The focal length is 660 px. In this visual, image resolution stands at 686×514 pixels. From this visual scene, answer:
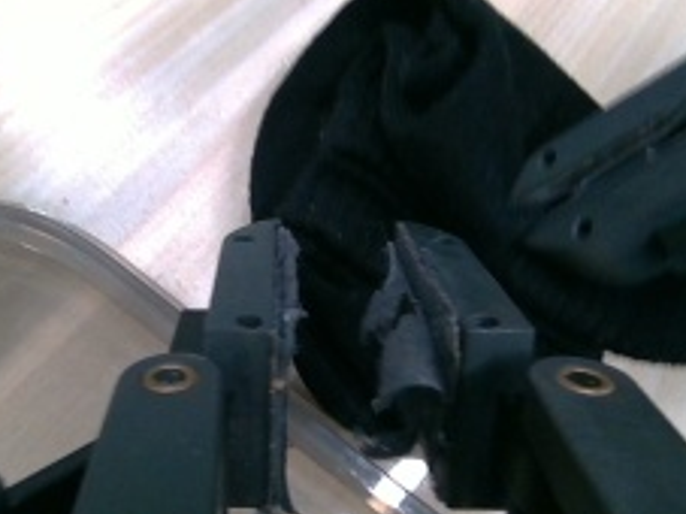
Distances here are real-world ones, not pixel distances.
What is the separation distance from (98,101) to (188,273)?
45 millimetres

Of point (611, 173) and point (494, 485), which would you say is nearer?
point (494, 485)

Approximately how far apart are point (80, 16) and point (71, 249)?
0.192 feet

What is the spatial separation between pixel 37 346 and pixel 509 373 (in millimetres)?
89

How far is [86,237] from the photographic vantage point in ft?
0.425

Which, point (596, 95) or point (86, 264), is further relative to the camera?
point (596, 95)

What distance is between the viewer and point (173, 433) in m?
0.060

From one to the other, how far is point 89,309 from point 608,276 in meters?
0.095

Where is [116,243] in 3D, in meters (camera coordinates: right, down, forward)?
(-0.047, -0.003, 0.132)

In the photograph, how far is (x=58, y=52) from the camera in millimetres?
142

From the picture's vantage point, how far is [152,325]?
128 mm

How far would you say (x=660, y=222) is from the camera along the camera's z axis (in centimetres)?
10.7

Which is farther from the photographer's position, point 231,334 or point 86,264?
point 86,264

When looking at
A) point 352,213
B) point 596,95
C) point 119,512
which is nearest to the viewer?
point 119,512

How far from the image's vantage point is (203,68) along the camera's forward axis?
6.02 inches

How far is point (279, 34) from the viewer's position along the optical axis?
0.163 meters

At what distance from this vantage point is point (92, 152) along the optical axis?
137mm

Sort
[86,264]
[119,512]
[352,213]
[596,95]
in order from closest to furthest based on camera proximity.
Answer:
[119,512] → [352,213] → [86,264] → [596,95]

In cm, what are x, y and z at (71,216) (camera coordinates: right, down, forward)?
(-5.6, -0.8, 13.1)

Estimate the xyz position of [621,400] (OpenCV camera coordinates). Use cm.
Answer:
(2.7, 1.4, 6.7)

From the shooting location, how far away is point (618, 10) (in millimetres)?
205

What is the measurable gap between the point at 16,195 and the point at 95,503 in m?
0.096

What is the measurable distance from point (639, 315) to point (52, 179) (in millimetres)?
115
